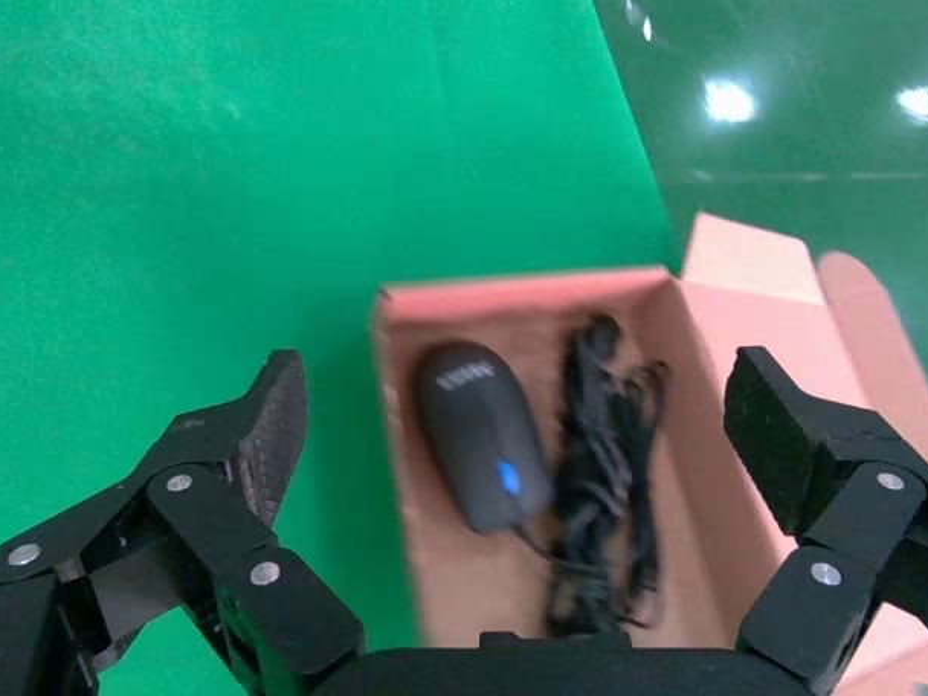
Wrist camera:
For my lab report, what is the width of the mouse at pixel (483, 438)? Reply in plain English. Best guess: 5.3 cm.
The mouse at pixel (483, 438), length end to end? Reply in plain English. It measures roughly 9.9 cm.
